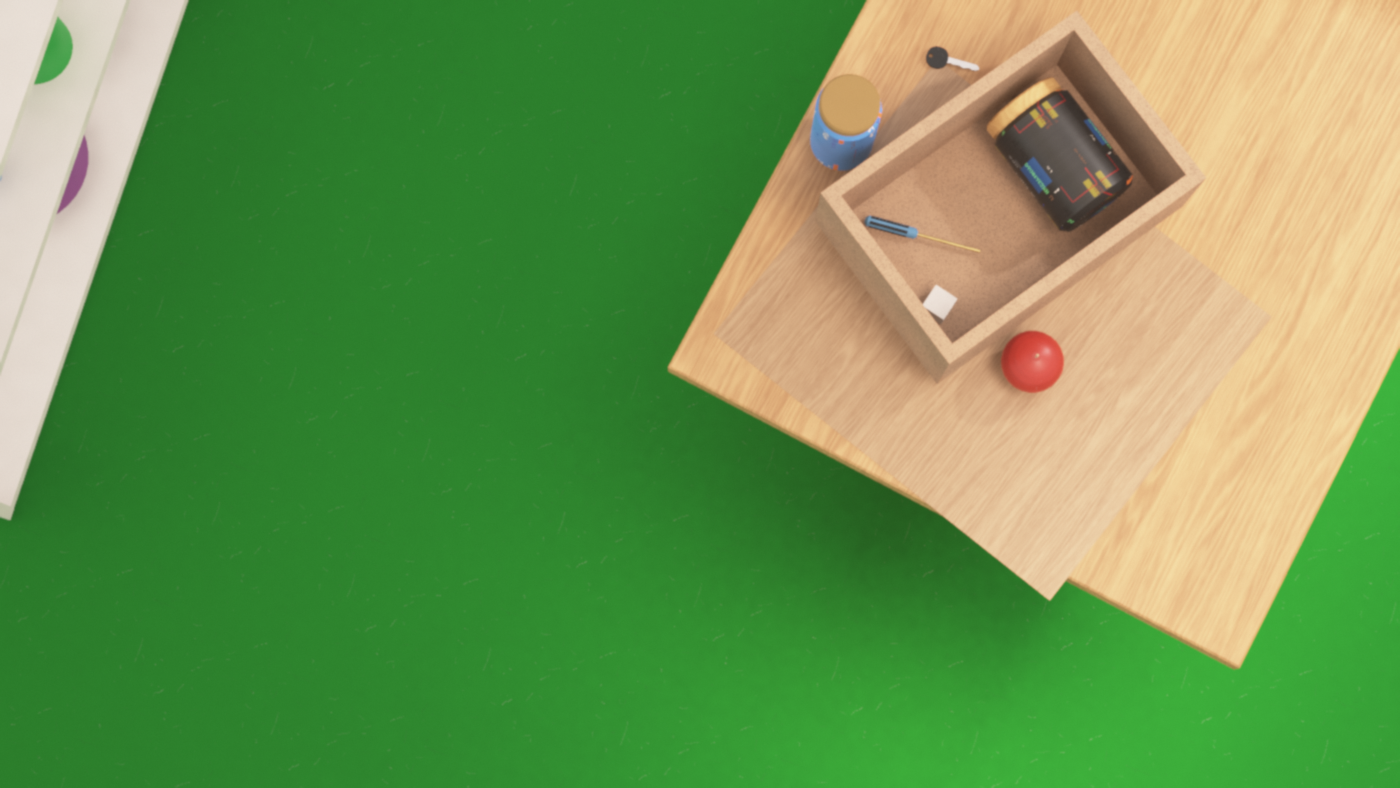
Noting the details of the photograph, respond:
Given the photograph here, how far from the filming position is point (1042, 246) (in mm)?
2474

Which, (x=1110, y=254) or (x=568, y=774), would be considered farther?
(x=568, y=774)

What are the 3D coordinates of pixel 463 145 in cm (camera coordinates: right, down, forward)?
(-30.9, -32.4, 330.5)

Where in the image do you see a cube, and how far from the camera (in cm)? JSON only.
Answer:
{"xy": [939, 304], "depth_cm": 244.0}

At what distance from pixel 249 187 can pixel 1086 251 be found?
4.401ft

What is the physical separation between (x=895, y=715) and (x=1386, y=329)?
0.96m

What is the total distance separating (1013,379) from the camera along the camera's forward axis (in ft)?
7.93

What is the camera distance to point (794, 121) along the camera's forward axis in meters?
3.31

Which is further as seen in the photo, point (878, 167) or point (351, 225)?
point (351, 225)

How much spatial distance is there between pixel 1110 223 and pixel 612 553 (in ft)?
3.21

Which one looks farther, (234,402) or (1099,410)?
(234,402)

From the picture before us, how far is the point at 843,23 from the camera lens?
333.1 centimetres

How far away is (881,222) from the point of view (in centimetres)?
246.6

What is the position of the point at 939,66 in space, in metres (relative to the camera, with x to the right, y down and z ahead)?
(0.236, -0.323, 2.502)

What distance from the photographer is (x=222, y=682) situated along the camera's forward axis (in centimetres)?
319.9

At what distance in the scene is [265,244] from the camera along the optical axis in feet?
10.78

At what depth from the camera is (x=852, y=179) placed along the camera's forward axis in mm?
2365

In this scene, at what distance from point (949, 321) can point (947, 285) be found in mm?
36
